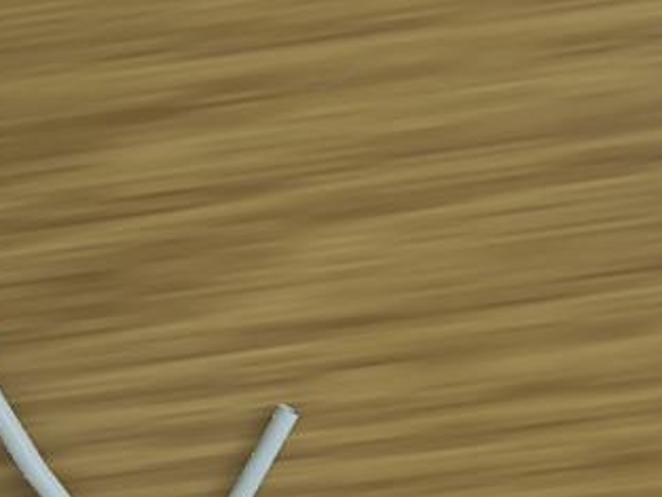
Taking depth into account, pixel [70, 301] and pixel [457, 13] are 3.6 inches apart.
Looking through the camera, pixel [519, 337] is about 4.7 inches away.
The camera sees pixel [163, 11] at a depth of 5.3 inches.
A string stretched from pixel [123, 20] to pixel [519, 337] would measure 3.7 inches.
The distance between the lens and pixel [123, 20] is 5.3 inches.
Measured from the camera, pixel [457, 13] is 4.9 inches away.
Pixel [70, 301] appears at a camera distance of 5.2 inches.
